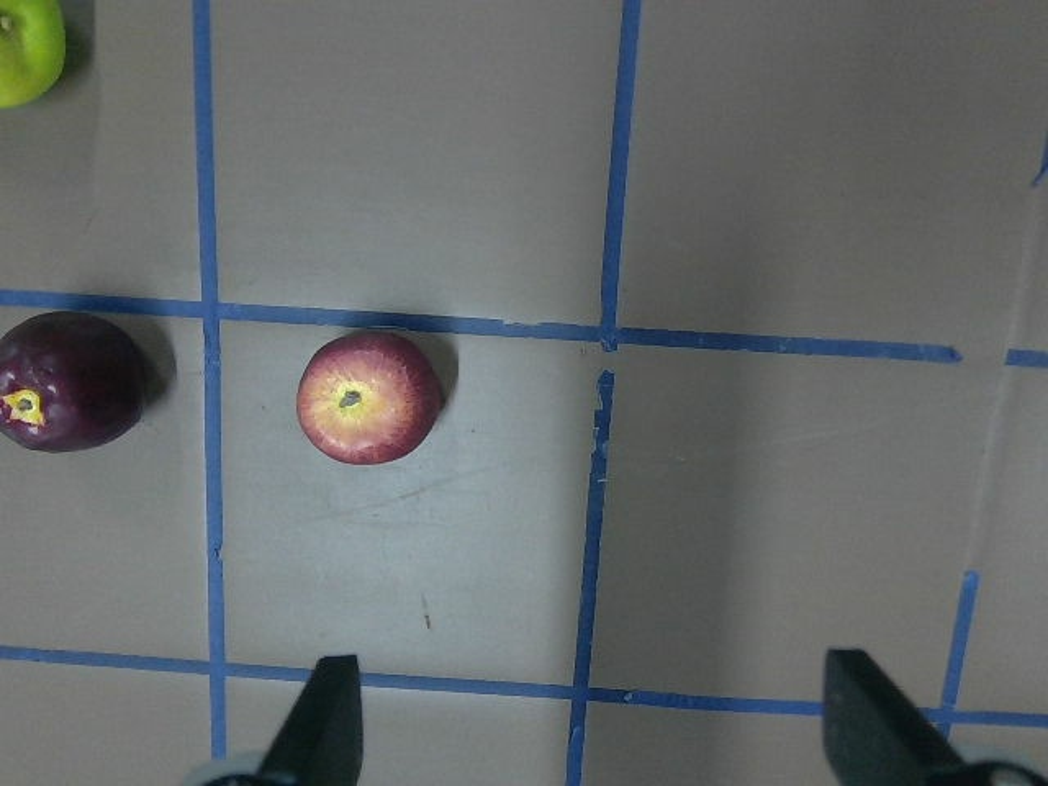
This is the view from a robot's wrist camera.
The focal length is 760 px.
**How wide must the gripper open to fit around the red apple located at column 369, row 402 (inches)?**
Around 3.0 inches across.

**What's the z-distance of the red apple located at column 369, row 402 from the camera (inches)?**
15.8 inches, roughly.

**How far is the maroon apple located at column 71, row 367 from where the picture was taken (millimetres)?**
I'd estimate 399 millimetres.

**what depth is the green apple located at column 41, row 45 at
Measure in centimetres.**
39.4 centimetres or so.

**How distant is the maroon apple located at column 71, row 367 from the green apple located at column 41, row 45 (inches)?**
About 6.7 inches apart.

